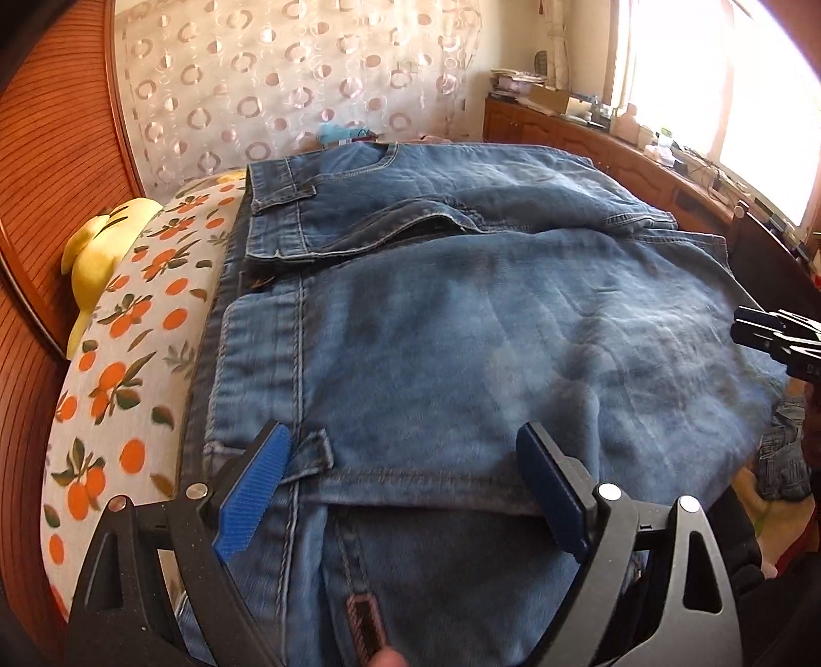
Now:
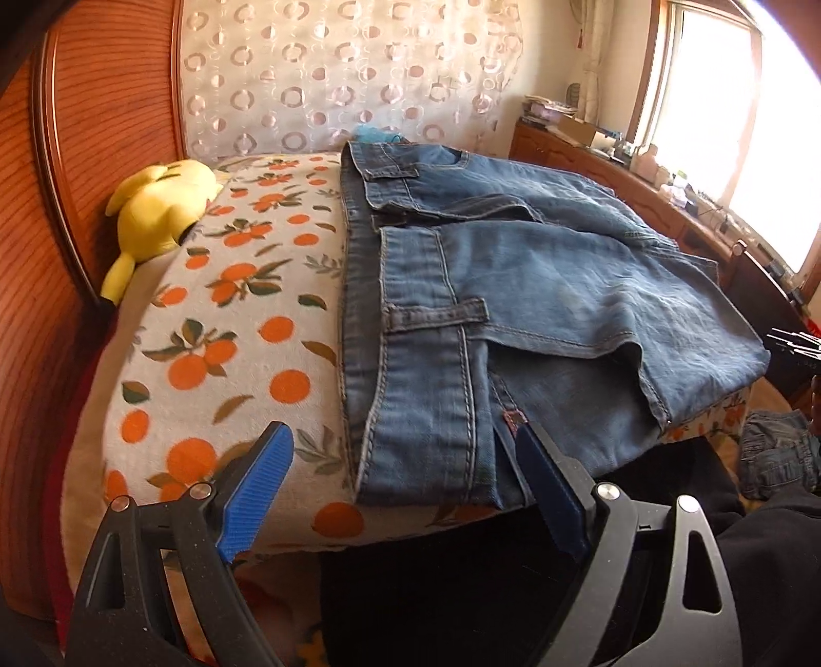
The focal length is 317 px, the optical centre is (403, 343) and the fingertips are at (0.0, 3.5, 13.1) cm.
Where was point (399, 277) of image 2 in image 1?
[237, 387]
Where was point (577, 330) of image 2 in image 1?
[502, 443]
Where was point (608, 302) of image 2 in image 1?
[570, 368]
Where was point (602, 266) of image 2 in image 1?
[574, 276]
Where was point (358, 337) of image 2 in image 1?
[190, 475]
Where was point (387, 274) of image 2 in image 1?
[222, 384]
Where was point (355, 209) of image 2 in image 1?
[232, 261]
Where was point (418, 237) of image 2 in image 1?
[273, 310]
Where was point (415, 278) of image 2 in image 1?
[255, 389]
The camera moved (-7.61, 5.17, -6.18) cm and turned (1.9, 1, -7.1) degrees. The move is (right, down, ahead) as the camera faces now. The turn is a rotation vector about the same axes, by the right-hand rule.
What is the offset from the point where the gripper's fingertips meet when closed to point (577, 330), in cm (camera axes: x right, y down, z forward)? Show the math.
In image 1: (502, 443)
Lens distortion: large, but it mostly cancels out here
Without the rotation = (502, 443) rotated by (-1.9, -1, 7.1) degrees = (483, 465)
Shift in y = 465 − 330 = 135 px
Pixels from centre = 465 − 343 = 122 px
Depth = (focal length × move down − pixels from centre × move ahead) ÷ shift = (317 × 5.17 − 122 × (-6.18)) ÷ 135 = (1638.89 − (-753.96)) ÷ 135 = 2392.85 ÷ 135 = 17.7 cm
Right of the camera ≈ 11.0 cm
Down from the camera ≈ -0.8 cm
Offset = (right, down, depth) − fingertips = (11.0, -0.8, 17.7) − (0.0, 3.5, 13.1) = (11.0, -4.3, 4.6) cm
If I closed now, would that point be between the fingertips? no
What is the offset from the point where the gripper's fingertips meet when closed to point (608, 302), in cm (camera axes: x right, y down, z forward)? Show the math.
In image 1: (570, 368)
Lens distortion: too large to triangulate
Estimated depth ≈ 19.5 cm
Right of the camera ≈ 15.1 cm
Down from the camera ≈ -3.0 cm
Offset = (right, down, depth) − fingertips = (15.1, -3.0, 19.5) − (0.0, 3.5, 13.1) = (15.1, -6.5, 6.4) cm
If I closed now, would that point be between the fingertips? no
